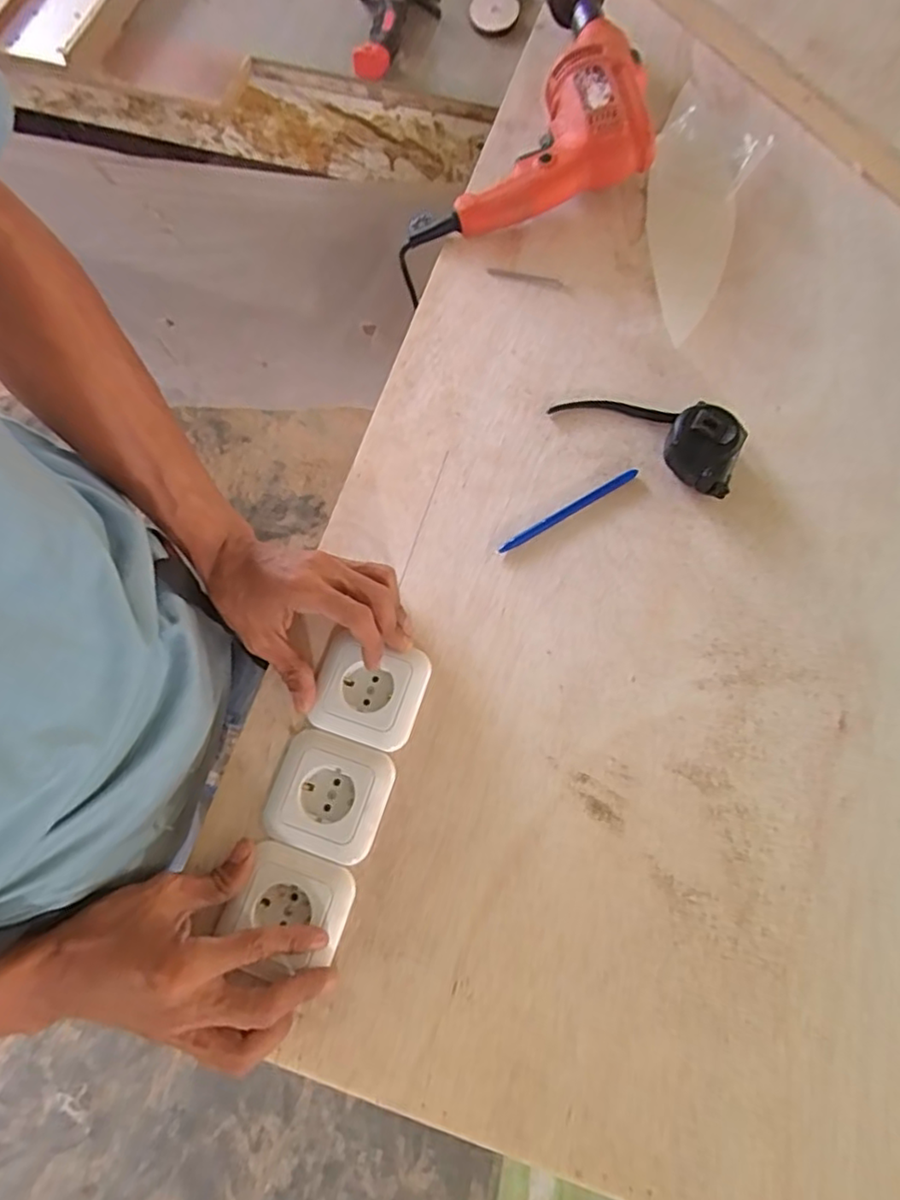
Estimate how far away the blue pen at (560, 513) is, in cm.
52.3
